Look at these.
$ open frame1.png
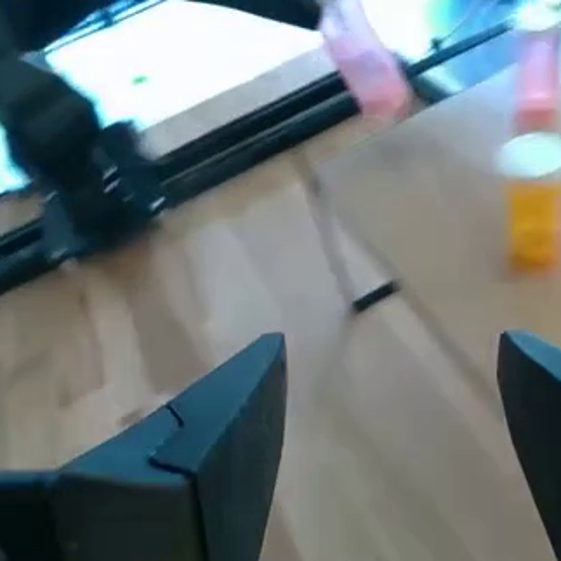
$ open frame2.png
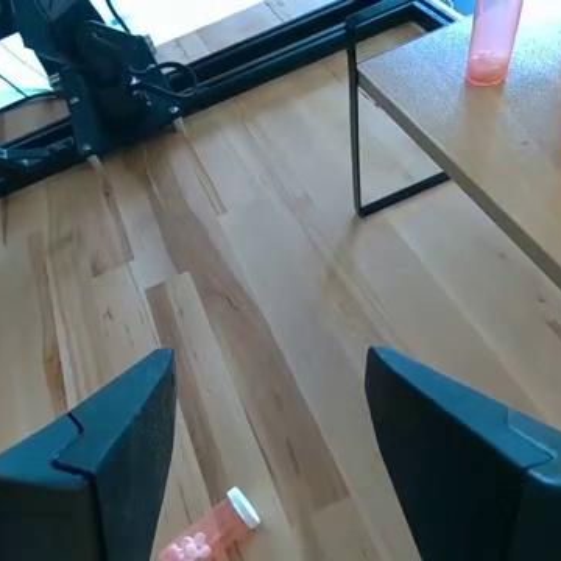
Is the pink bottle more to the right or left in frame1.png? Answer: right
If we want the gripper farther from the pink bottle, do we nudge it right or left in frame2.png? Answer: left
